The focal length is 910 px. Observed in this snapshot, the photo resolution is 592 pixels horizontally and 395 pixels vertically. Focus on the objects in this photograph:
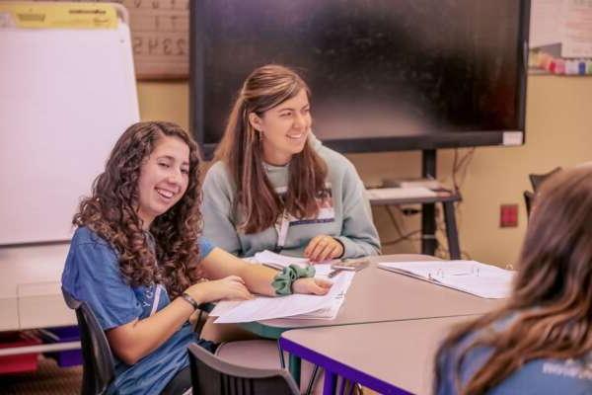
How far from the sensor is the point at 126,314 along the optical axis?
6.37 feet

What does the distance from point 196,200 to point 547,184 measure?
1224mm

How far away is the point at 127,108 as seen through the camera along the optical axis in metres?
3.50

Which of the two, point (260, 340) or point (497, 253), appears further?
point (497, 253)

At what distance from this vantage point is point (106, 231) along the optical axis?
6.52 ft

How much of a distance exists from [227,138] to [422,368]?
4.52ft

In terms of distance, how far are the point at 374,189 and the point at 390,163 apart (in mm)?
355

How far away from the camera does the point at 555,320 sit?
109 cm

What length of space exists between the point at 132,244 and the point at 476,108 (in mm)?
2629

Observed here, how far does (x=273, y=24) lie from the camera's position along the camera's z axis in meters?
3.81

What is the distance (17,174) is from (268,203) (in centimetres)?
114

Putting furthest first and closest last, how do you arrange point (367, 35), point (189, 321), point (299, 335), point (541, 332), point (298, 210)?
point (367, 35), point (298, 210), point (189, 321), point (299, 335), point (541, 332)

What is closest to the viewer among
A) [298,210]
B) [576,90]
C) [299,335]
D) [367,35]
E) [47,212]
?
[299,335]

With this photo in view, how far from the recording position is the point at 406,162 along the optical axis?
4539 mm

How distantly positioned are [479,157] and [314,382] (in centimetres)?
275

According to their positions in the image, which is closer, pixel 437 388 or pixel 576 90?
pixel 437 388

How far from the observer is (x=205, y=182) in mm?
2807

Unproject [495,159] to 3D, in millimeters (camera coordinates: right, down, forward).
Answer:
(1045, -199, 4750)

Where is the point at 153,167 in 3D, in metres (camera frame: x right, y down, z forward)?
(-0.33, -0.07, 2.10)

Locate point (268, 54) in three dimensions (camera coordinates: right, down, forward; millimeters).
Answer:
(-114, -599, 3814)

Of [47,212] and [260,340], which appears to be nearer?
[260,340]

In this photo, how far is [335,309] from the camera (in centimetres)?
198

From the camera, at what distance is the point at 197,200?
2248 mm
